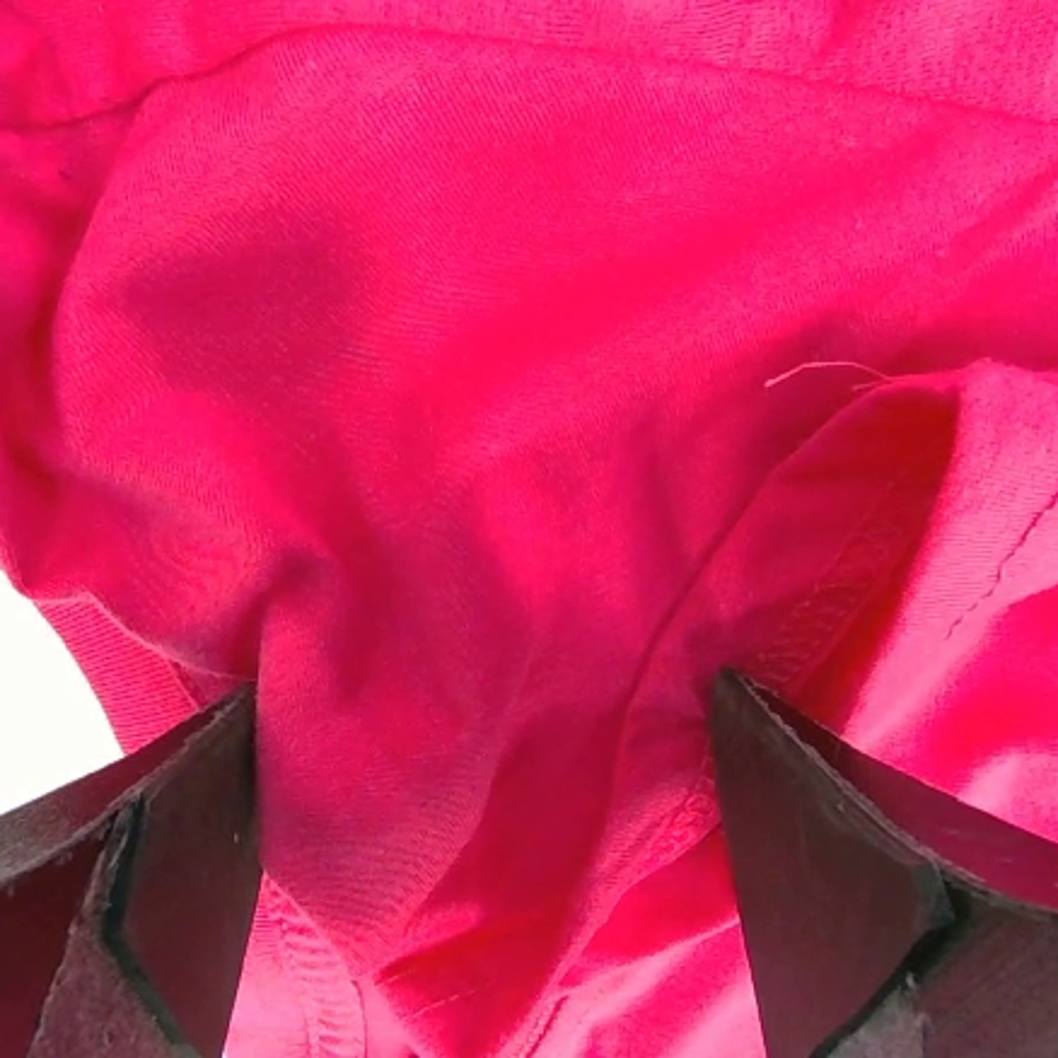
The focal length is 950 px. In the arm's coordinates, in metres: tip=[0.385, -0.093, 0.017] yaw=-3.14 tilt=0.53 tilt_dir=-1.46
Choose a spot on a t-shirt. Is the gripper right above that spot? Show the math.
T-shirt: at (455, 373)
Spot straight below the gripper: (493, 701)
Error right in the picture ≈ -0.004 m
Error up in the picture ≈ 0.052 m
Picture right, in the arm's axes = (cos(yaw), sin(yaw)) = (cos(-3.14), sin(-3.14)) = (-1.000, -0.002)
Picture up, in the arm's axes = (-sin(yaw), cos(yaw)) = (0.002, -1.000)
Move = error right × picture right + error up × picture up = -0.004 × (-1.000, -0.002) + 0.052 × (0.002, -1.000) = (0.004, -0.052) m
Goal = tip + move = (0.385, -0.093) + (0.004, -0.052) = (0.389, -0.145) m
Distance to move = √(0.004² + (-0.052)²) = 0.052 m
Lined up (within 0.02 m)? 0.052 ≥ 0.02, so no
